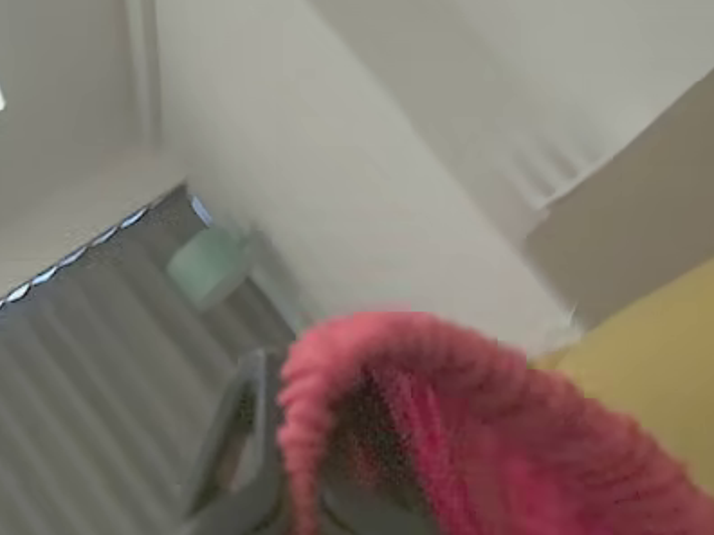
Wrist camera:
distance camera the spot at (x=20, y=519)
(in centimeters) 331
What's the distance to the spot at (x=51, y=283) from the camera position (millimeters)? 3648
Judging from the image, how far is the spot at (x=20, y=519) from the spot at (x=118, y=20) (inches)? 76
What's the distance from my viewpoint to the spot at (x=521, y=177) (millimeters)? 1879
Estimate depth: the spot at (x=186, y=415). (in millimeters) 3528
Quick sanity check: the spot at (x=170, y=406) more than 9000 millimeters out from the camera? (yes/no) No
